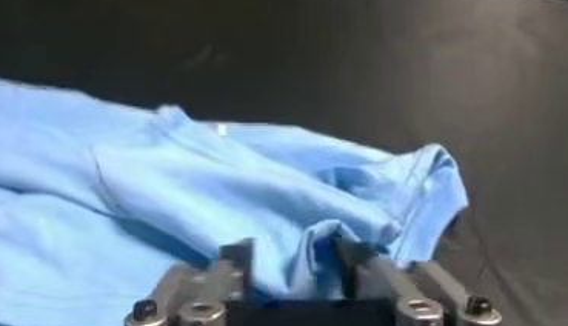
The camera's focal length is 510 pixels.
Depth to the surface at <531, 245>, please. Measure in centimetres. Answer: I'd estimate 28.6 centimeters.
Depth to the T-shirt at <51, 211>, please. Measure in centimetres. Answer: I'd estimate 27.2 centimeters.
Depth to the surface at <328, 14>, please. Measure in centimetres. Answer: I'd estimate 46.0 centimeters.
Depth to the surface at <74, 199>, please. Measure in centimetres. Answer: I'd estimate 27.5 centimeters.
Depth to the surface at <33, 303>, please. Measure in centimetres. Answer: I'd estimate 24.2 centimeters.
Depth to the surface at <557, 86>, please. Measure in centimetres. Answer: I'd estimate 39.9 centimeters.
